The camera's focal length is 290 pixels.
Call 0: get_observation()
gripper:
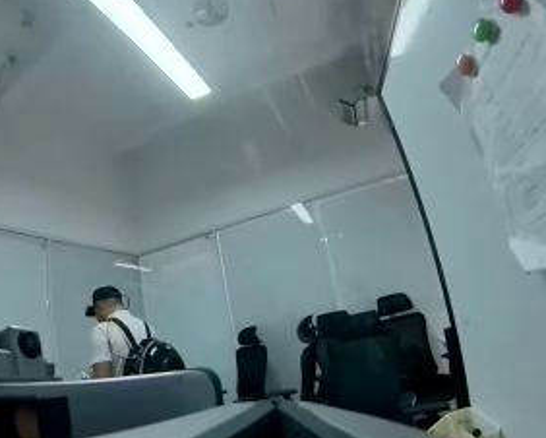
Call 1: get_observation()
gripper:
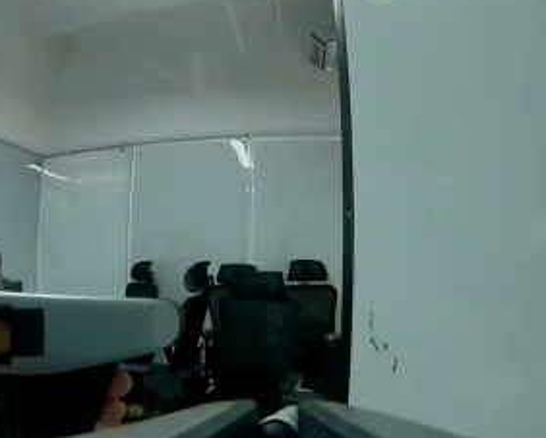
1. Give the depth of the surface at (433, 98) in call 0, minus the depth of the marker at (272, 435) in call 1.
0.34 meters
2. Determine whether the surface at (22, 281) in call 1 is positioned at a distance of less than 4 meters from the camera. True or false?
true
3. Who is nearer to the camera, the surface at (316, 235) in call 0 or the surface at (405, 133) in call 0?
the surface at (405, 133) in call 0
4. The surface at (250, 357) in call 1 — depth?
1.63 meters
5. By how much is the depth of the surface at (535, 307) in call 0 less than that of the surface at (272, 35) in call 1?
2.32 meters
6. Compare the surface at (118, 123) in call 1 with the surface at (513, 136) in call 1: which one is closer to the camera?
the surface at (513, 136) in call 1
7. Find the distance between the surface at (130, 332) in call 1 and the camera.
0.11 meters
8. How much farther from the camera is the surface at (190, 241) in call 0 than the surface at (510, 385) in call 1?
3.18 meters
